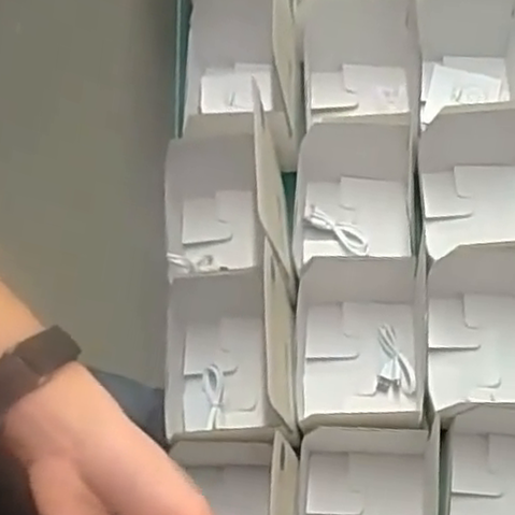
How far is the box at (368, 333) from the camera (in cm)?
71.3
